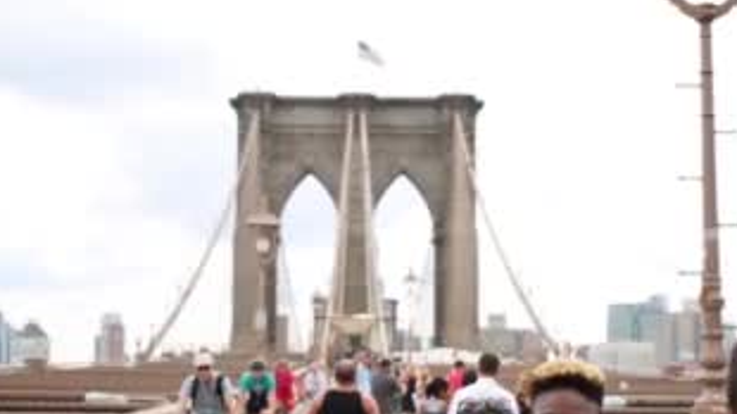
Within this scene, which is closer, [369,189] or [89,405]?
[89,405]

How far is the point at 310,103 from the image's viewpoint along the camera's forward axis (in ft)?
241

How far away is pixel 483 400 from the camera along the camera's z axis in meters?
4.82

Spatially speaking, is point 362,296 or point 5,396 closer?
point 5,396

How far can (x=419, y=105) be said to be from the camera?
74.2 metres

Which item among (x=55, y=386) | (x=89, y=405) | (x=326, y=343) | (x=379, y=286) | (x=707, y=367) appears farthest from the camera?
(x=379, y=286)

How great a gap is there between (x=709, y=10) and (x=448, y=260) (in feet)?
203

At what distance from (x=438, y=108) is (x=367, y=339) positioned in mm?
15198

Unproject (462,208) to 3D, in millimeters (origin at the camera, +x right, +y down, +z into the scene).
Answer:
(4398, 55, 70620)

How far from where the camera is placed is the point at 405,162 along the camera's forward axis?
73860 mm

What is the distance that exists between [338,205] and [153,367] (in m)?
26.6

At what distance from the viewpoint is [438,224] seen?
7244 cm

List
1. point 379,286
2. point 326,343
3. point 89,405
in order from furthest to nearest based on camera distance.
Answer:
point 379,286 > point 326,343 > point 89,405

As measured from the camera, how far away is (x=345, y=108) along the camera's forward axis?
7297cm

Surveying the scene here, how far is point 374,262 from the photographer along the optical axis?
69.5m

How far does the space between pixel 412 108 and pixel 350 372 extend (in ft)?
211

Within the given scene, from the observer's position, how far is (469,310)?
69149mm

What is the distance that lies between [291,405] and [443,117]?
159ft

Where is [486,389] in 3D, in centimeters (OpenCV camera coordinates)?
(41, 63, 520)

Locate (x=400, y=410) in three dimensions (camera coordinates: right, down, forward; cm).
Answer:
(78, 494, 3666)

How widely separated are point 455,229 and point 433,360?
2051cm

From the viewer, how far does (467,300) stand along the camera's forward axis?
69.2 metres
